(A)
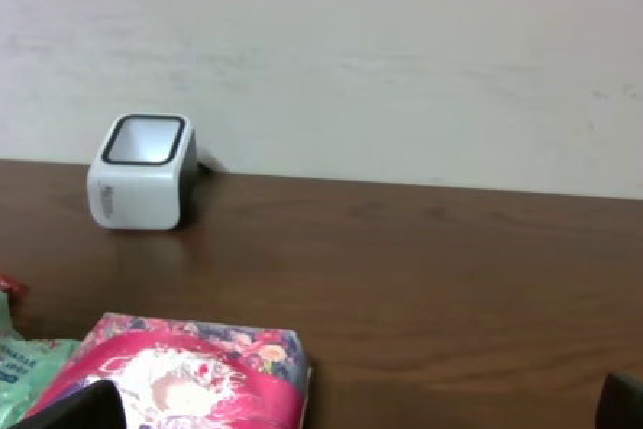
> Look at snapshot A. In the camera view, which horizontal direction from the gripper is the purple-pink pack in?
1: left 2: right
1
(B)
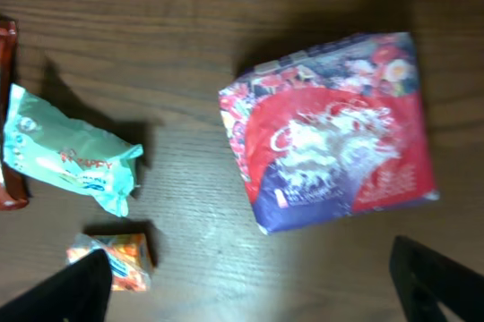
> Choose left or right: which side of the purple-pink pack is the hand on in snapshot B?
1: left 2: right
1
